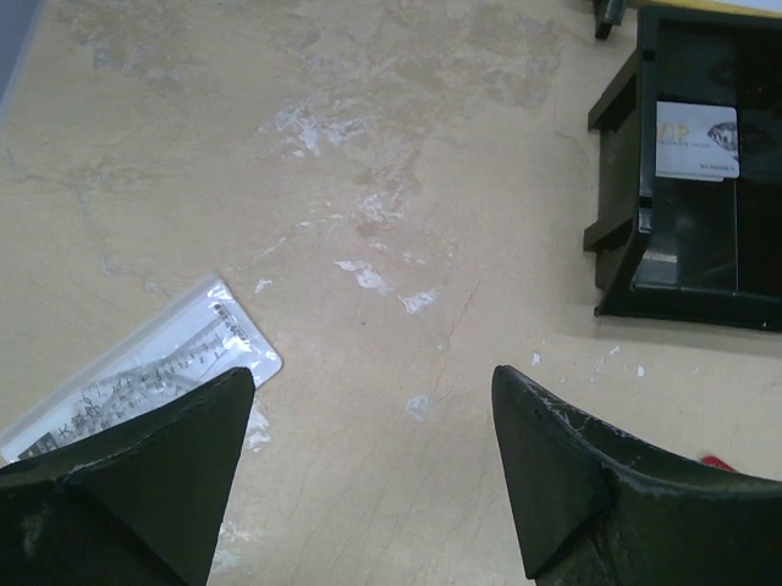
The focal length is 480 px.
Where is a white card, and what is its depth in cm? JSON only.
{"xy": [697, 133], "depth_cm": 34.0}
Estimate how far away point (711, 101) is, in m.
0.344
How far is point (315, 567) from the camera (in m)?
0.297
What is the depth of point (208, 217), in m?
0.333
